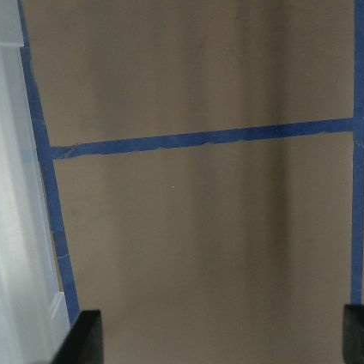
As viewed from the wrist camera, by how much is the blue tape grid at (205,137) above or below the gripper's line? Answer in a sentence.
The gripper's vertical error to the blue tape grid at (205,137), expressed in its own frame, is 6.7 centimeters up.

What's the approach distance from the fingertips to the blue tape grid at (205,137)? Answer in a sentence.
Along the tool axis, the blue tape grid at (205,137) sits beyond the tool tip by 15.0 centimeters.

